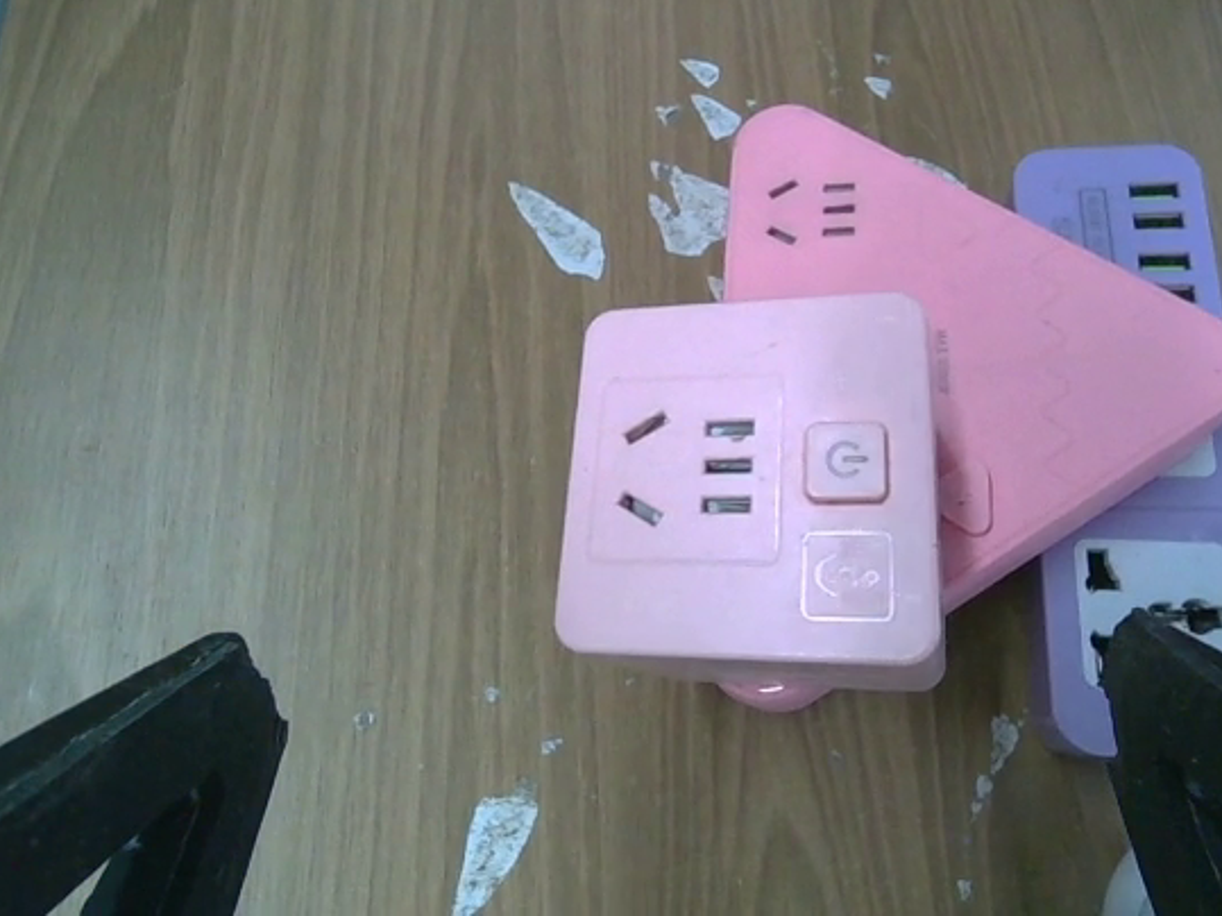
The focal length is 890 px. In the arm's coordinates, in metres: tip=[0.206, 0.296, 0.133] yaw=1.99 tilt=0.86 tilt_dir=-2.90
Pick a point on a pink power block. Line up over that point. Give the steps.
Pink power block: at (751, 540)
Where the gripper would land: (590, 707)
Error right in the picture: about 0.016 m
Error up in the picture: about 0.021 m
Picture right, in the arm's axes = (cos(yaw), sin(yaw)) = (cos(1.99), sin(1.99)) = (-0.407, 0.913)
Picture up, in the arm's axes = (-sin(yaw), cos(yaw)) = (-0.913, -0.407)
Move = error right * picture right + error up * picture up = 0.016 * (-0.407, 0.913) + 0.021 * (-0.913, -0.407) = (-0.026, 0.006) m
Target = tip + move = (0.206, 0.296) + (-0.026, 0.006) = (0.180, 0.302) m
Length of the move = sqrt((-0.026)^2 + 0.006^2) = 0.027 m
Lined up before the move (within 0.02 m)? 0.027 >= 0.02, so no
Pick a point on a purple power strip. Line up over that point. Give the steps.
Purple power strip: at (1127, 202)
Where the gripper would land: (590, 707)
Error right in the picture: about 0.137 m
Error up in the picture: about 0.125 m
Picture right, in the arm's axes = (cos(yaw), sin(yaw)) = (cos(1.99), sin(1.99)) = (-0.407, 0.913)
Picture up, in the arm's axes = (-sin(yaw), cos(yaw)) = (-0.913, -0.407)
Move = error right * picture right + error up * picture up = 0.137 * (-0.407, 0.913) + 0.125 * (-0.913, -0.407) = (-0.170, 0.074) m
Target = tip + move = (0.206, 0.296) + (-0.170, 0.074) = (0.036, 0.370) m
Length of the move = sqrt((-0.170)^2 + 0.074^2) = 0.185 m
Lined up before the move (within 0.02 m)? 0.185 >= 0.02, so no
